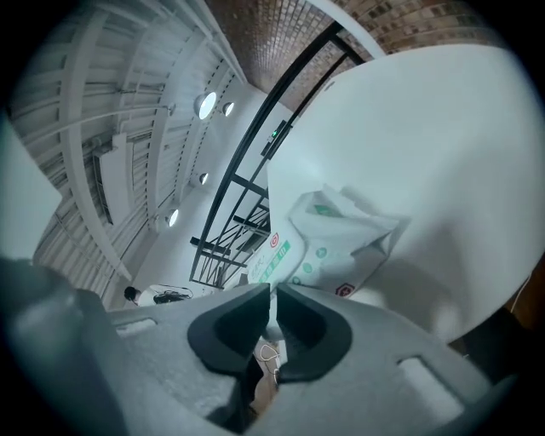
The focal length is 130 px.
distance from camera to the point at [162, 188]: 3.59 meters
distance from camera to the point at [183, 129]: 3.05 meters
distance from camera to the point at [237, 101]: 4.25 meters
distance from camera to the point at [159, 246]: 3.46 meters
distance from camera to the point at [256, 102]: 4.36 meters
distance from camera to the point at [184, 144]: 3.64 meters
